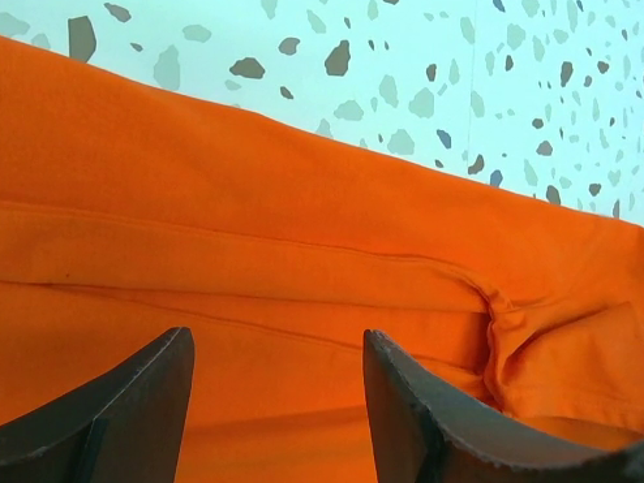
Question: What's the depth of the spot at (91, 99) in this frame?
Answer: 0.204 m

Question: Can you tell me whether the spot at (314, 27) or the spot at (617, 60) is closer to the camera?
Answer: the spot at (314, 27)

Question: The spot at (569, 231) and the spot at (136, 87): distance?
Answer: 0.331 m

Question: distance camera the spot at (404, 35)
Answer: 0.317 m

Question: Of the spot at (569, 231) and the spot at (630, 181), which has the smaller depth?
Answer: the spot at (569, 231)

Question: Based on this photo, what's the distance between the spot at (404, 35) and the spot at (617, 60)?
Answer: 0.259 m

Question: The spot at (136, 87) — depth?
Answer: 0.214 m

